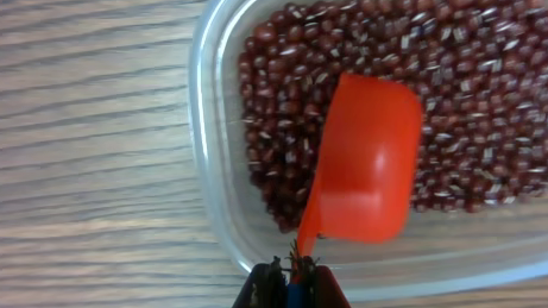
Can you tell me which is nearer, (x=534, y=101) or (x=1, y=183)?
(x=534, y=101)

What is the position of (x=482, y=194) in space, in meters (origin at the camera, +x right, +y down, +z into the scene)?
(0.090, 0.017, 0.159)

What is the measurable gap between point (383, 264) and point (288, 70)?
4.70 inches

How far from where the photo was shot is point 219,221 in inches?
7.92

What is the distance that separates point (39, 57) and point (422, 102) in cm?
17.4

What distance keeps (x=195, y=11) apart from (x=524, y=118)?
0.154 m

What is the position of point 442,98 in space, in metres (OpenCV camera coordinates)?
(0.072, -0.024, 0.157)

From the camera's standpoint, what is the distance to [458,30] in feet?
0.485

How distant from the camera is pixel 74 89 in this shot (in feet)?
0.616

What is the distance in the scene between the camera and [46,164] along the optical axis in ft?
0.638

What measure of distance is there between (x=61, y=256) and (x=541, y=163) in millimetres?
231

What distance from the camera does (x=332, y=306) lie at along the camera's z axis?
0.070 m

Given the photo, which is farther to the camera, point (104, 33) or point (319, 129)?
point (104, 33)

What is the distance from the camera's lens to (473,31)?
5.84 inches

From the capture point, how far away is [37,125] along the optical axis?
0.191 metres

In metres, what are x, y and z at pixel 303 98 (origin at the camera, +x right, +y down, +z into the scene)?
(0.013, -0.023, 0.159)

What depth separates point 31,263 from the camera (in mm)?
204

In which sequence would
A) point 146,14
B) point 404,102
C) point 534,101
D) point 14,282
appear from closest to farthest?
point 404,102 → point 534,101 → point 146,14 → point 14,282

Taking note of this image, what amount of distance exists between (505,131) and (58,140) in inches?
8.07

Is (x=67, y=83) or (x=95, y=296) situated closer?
(x=67, y=83)

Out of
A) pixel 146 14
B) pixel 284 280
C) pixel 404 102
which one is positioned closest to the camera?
pixel 284 280

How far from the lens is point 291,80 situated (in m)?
0.157

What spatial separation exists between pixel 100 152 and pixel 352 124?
12.9 cm
